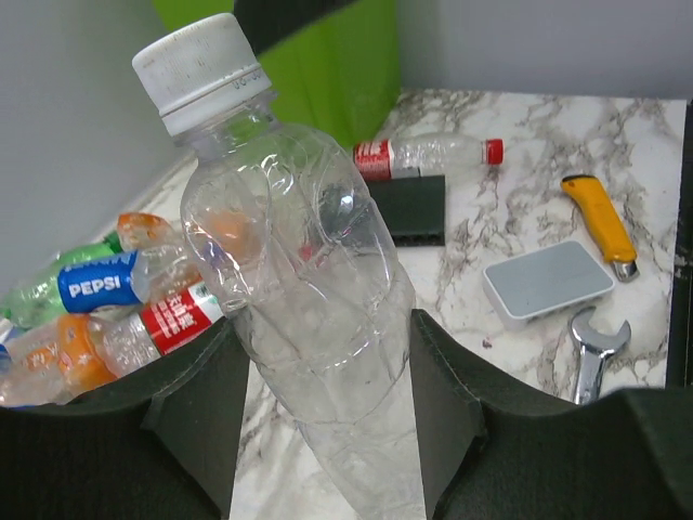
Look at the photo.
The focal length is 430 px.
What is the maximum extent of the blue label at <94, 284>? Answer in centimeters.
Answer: Physically, the blue label at <94, 284> is about 7.4 centimetres in length.
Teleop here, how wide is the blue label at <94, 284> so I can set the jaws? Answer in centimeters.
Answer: Edge to edge, the blue label at <94, 284> spans 5.1 centimetres.
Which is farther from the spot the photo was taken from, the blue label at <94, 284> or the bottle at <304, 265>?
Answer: Of the blue label at <94, 284> and the bottle at <304, 265>, the one sitting further away is the blue label.
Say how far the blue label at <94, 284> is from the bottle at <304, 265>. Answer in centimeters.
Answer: Between the blue label at <94, 284> and the bottle at <304, 265>, the distance is 41.6 centimetres.
